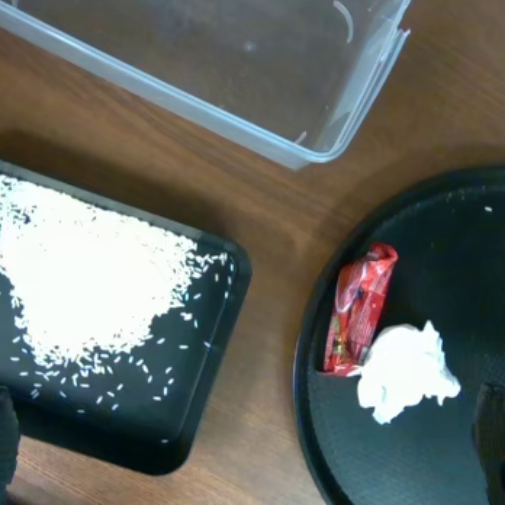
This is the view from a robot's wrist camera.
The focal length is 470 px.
Q1. Please tell me the depth of the red snack wrapper as seen from the camera. Reply in plain English.
A1. The distance between the lens and the red snack wrapper is 371 mm.

Q2. The red snack wrapper width? Reply in plain English.
A2. The true width of the red snack wrapper is 35 mm.

Q3. So how long's the red snack wrapper? Reply in plain English.
A3. Taking its longest dimension, the red snack wrapper measures about 111 mm.

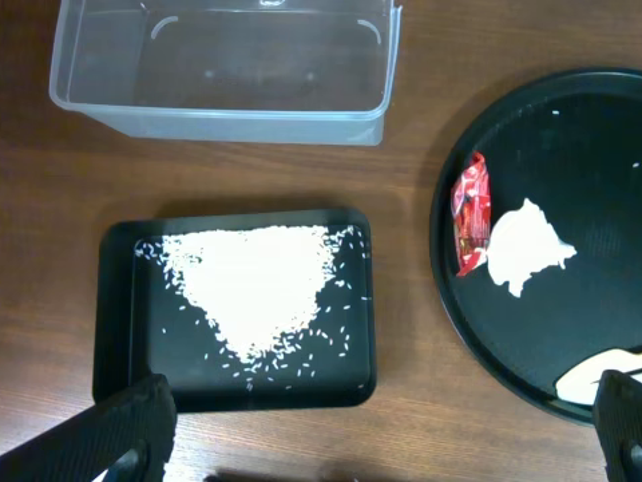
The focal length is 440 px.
Q4. Please tell me the depth of the red snack wrapper as seen from the camera. Reply in plain English.
A4. The distance between the lens and the red snack wrapper is 421 mm.

Q5. The black tray at pixel column 153, row 340 width? Reply in plain English.
A5. The true width of the black tray at pixel column 153, row 340 is 267 mm.

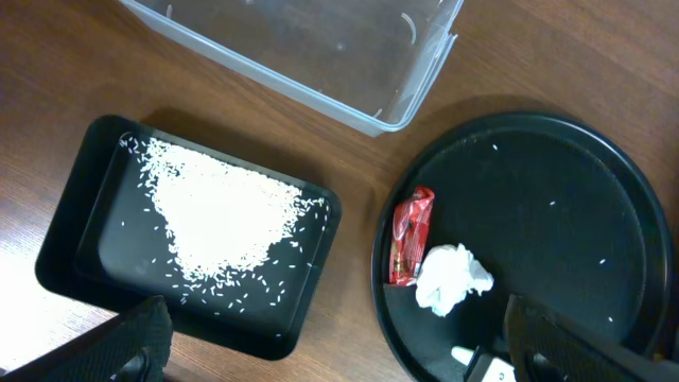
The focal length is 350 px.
Q6. Please tell me the depth of the white napkin as seen from the camera. Reply in plain English.
A6. The distance between the lens and the white napkin is 372 mm.

Q7. The white napkin width? Reply in plain English.
A7. The true width of the white napkin is 77 mm.

